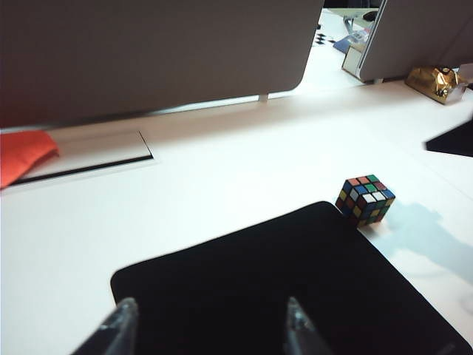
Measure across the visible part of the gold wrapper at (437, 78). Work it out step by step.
Actual size ≈ 8.9 cm
Edges: (429, 97), (443, 68)
Apparent size = √((443 - 429)² + (97 - 68)²) = 32 px
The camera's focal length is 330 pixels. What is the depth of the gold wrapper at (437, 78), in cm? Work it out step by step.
Depth = focal length × actual size / apparent size = 330 × 8.9 / 32 = 91.8 cm
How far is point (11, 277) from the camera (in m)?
0.40
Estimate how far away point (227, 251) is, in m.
0.47
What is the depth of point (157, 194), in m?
0.54
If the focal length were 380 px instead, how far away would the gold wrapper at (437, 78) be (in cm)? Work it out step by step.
Depth = focal length × actual size / apparent size = 380 × 8.9 / 32 = 105.7 cm
